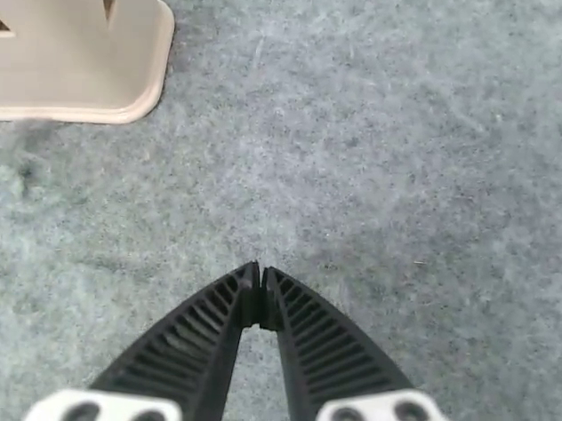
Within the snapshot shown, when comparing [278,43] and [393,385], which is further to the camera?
[278,43]

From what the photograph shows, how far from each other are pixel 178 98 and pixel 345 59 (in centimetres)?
8.1

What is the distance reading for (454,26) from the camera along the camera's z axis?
18.8 centimetres

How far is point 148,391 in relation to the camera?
7.8 centimetres

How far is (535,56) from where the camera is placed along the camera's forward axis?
179 mm

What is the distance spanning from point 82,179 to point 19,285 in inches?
2.01

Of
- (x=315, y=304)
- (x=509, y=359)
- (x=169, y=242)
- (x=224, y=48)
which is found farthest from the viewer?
(x=224, y=48)

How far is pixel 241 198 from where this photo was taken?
17.3 cm

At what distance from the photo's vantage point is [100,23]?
0.155 metres

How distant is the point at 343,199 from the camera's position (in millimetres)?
168

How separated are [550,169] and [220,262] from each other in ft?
0.461

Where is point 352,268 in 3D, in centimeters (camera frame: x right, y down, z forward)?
(2.8, 2.3, 15.8)

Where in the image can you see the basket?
(86, 71)

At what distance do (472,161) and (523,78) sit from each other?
4.8cm

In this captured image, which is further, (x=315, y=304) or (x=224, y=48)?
(x=224, y=48)

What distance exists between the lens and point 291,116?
18.3 cm

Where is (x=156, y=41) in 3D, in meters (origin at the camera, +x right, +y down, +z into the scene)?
(-0.060, -0.081, 0.195)

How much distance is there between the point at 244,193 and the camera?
174 mm
